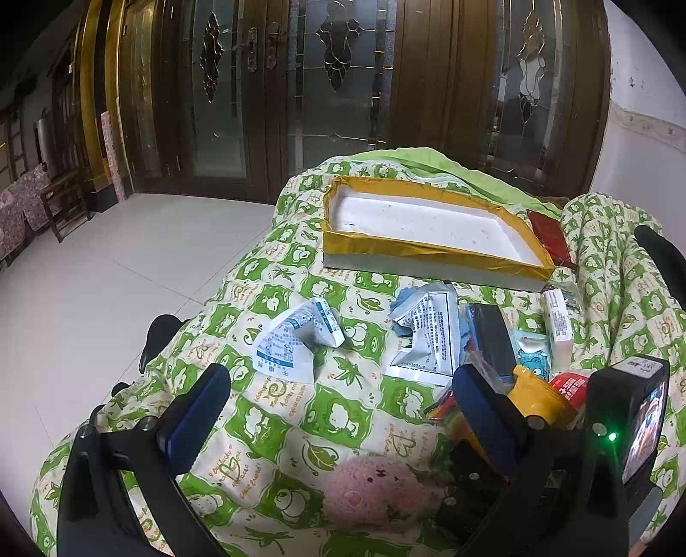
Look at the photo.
Find a green quilt. Give the pixel, then the depth in inches. Not visible? Then just say None. (275,411), 6 inches
At which pixel can you see the pink plush, and how far away, in inches? Not visible? Then just say None. (377,493), 4 inches
Work out how far point (262,109) is from point (211,281). (in inches) Round it. approx. 37 inches
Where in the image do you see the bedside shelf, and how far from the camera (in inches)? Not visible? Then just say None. None
